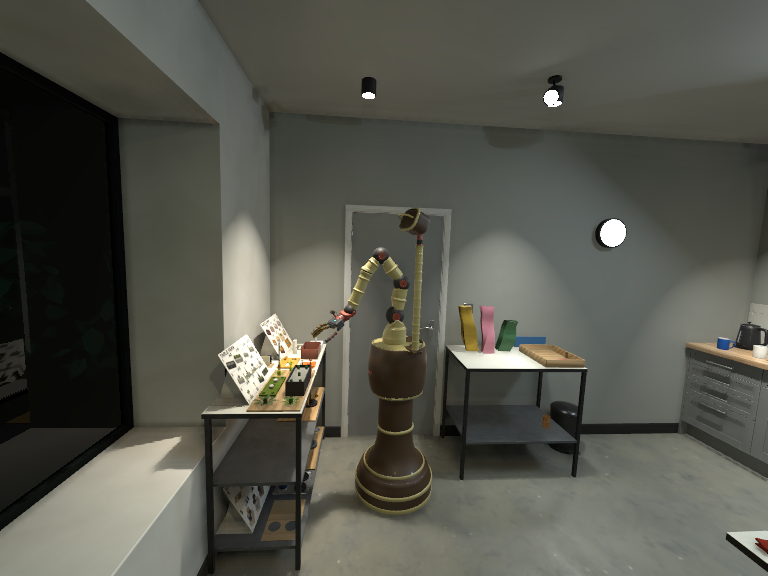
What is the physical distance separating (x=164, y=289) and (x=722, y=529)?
3.659m

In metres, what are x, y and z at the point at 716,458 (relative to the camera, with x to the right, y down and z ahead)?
(2.853, 1.463, 2.780)

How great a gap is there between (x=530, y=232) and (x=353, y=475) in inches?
96.97

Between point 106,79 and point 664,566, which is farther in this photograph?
point 664,566

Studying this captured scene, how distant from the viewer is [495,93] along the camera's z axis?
2.181m

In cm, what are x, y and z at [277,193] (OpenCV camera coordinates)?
(-87.4, -77.5, 265.9)

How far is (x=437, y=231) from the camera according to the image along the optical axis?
2794mm

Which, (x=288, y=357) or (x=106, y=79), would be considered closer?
(x=106, y=79)

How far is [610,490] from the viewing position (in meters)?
2.351

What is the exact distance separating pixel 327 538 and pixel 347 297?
5.387ft

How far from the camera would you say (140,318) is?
1768mm

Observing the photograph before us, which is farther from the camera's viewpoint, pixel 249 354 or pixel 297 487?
pixel 249 354

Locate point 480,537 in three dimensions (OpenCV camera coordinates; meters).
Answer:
(0.572, 1.480, 1.922)

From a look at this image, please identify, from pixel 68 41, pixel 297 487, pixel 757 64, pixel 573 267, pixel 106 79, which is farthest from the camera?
pixel 573 267

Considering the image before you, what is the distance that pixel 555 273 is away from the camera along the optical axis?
2914 mm

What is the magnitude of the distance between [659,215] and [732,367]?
1.411 meters

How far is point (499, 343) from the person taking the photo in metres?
2.762

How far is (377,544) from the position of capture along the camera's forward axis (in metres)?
1.854

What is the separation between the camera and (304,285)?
2756mm

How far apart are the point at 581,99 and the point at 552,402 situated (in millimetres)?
2434

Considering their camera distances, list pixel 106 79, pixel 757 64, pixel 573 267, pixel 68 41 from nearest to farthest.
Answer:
1. pixel 68 41
2. pixel 106 79
3. pixel 757 64
4. pixel 573 267

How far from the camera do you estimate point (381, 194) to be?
107.20 inches

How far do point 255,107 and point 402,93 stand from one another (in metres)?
1.023
